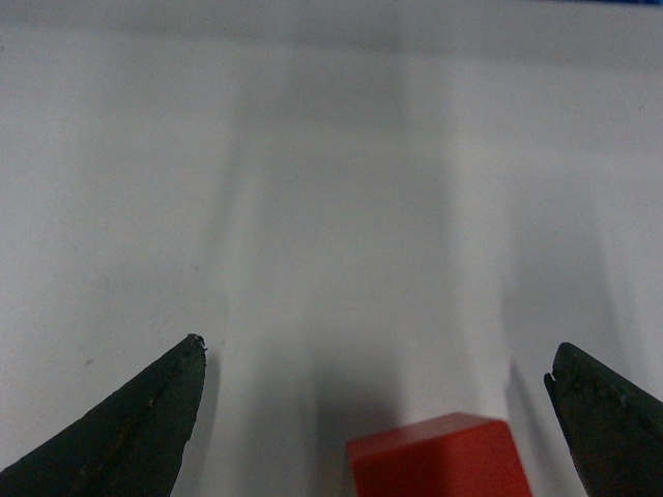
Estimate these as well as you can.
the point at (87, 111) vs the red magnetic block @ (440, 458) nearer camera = The red magnetic block @ (440, 458)
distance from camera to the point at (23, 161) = 5.4 inches
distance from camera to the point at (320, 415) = 4.6 inches
